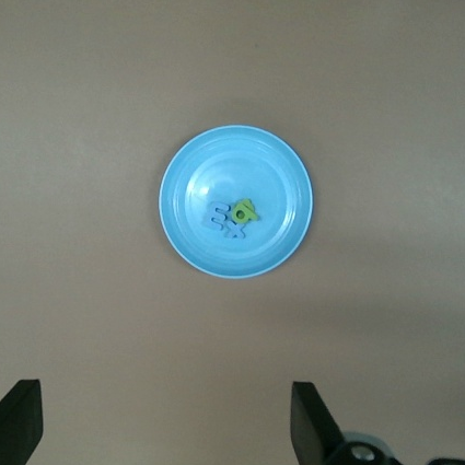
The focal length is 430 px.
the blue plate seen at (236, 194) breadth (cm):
20
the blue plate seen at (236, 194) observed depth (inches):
23
